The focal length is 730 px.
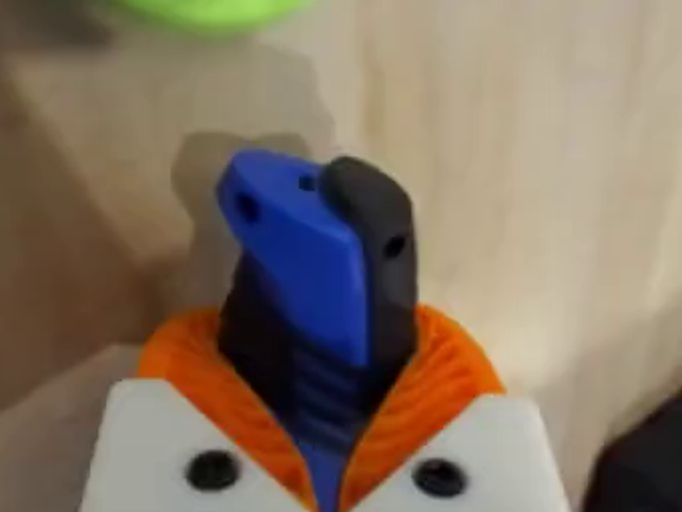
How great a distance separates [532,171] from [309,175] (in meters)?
0.138

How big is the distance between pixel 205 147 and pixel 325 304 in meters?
0.053

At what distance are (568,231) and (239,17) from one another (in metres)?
0.207

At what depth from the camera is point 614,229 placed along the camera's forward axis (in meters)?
0.342

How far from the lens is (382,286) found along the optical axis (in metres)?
0.158

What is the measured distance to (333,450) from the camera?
0.170m

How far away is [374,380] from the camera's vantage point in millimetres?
165

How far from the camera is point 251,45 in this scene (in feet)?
0.588

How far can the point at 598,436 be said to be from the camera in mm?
442

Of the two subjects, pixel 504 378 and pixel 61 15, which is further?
pixel 504 378

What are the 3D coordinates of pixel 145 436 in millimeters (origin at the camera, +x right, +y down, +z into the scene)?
(-37, 34, 135)

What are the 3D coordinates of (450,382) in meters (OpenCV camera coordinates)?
(0.023, 0.027, 0.157)

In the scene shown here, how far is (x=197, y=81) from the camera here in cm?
17.4

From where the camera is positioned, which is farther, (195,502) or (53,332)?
(53,332)

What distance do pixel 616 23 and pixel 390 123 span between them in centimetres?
11.1

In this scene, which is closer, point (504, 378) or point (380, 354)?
point (380, 354)

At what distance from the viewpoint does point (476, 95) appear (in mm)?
240

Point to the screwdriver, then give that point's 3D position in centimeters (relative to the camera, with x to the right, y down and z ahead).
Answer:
[309,298], at (-0.7, 0.9, 16.2)
